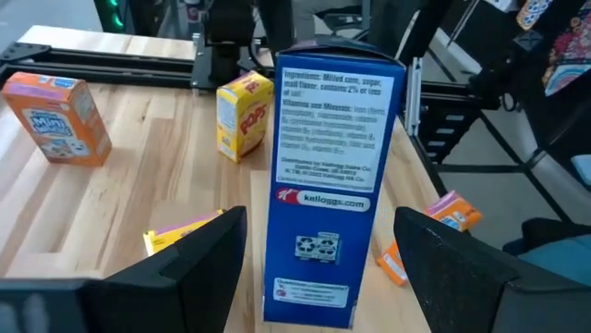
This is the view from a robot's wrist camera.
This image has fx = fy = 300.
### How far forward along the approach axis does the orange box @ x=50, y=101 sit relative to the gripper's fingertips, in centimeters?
Approximately 25 cm.

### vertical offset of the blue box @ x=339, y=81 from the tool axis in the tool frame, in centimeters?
Up by 5 cm.

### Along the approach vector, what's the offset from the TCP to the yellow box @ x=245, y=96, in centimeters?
Approximately 31 cm.

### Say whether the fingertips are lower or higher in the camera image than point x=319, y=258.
Higher.

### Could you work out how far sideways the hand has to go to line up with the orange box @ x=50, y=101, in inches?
Left by 12 in.

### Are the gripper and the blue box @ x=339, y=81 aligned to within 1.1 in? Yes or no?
No.

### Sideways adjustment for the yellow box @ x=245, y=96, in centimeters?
Left by 8 cm.

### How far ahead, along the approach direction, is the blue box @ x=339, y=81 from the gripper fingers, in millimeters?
Approximately 6 mm.

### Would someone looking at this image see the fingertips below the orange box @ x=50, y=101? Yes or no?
Yes.

